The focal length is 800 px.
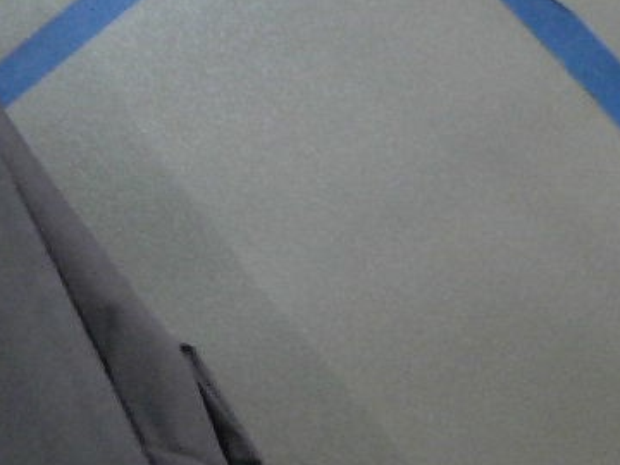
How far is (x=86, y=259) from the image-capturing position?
0.560 feet

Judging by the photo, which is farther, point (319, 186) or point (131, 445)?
point (319, 186)

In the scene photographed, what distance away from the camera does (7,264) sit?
0.171 m

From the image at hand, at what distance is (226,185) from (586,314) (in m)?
0.083

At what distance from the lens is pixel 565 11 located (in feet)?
0.606

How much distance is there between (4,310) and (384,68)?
10.0cm

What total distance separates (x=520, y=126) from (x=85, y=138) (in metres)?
0.098

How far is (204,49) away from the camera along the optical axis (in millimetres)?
187

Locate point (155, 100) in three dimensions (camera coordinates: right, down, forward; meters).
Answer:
(-0.036, -0.030, 0.185)

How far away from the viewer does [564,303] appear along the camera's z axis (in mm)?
172

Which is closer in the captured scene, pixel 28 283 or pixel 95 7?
pixel 28 283

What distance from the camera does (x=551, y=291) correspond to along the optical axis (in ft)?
0.567

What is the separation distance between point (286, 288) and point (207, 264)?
0.061 feet

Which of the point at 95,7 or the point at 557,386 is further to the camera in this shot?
the point at 95,7

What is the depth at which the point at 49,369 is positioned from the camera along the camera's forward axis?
0.166 metres

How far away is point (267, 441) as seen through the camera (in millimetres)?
169

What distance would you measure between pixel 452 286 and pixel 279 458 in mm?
52

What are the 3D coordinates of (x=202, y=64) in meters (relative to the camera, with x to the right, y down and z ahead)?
(-0.025, -0.039, 0.186)

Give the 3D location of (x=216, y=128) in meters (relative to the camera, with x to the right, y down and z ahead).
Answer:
(-0.021, -0.024, 0.183)

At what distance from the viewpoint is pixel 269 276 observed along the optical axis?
0.176 metres
